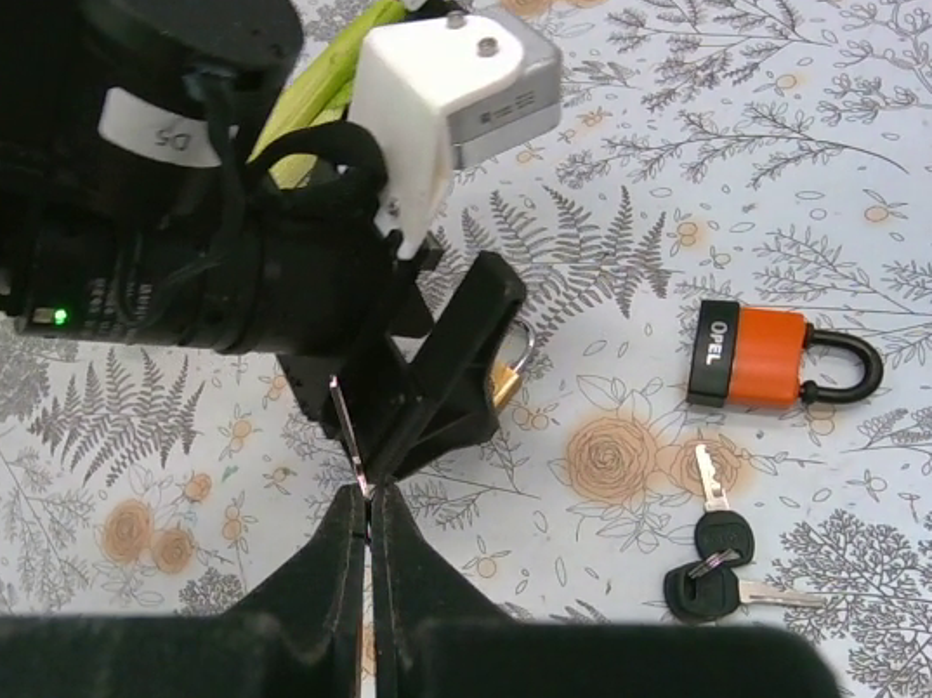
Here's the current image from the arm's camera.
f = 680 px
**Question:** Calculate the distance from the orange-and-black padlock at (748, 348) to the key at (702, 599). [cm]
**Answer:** 10.6 cm

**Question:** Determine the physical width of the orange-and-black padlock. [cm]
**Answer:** 4.1 cm

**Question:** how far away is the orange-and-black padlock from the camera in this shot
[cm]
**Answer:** 28.5 cm

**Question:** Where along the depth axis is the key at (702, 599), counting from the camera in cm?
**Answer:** 27.2 cm

